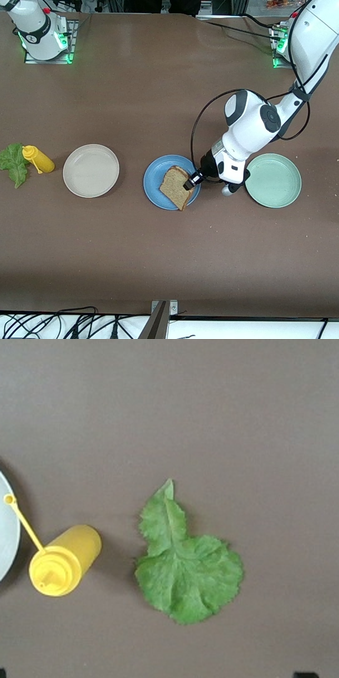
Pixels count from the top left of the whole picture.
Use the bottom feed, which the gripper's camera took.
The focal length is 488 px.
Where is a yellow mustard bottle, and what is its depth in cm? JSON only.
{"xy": [64, 561], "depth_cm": 43.1}
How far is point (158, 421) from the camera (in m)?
0.56
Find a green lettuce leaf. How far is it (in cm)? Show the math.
Location: (186, 568)
Opposite edges: (139, 518), (219, 608)
Size in the image = sqrt((219 - 139)^2 + (608 - 518)^2) = 120 px
True size: about 14.1 cm
Depth = focal length * true size / size in the image = 488 * 14.1 / 120 = 57.3 cm
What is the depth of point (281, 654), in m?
0.58
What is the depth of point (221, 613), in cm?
57.8
